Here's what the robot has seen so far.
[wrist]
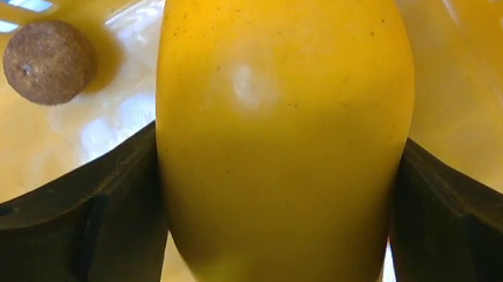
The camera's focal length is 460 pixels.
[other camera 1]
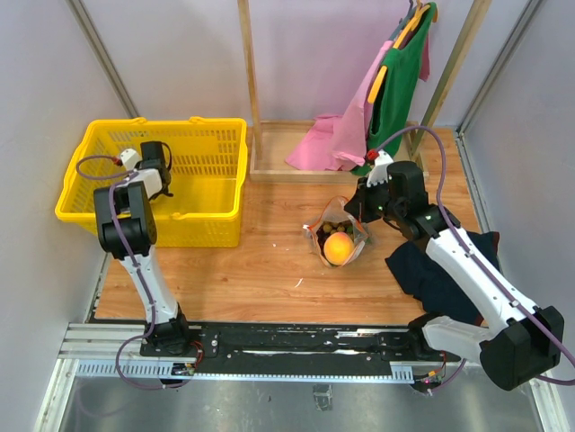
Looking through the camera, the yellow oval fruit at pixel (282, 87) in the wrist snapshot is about 3.6 inches away.
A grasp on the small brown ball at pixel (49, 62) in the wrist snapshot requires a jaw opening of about 1.1 inches.
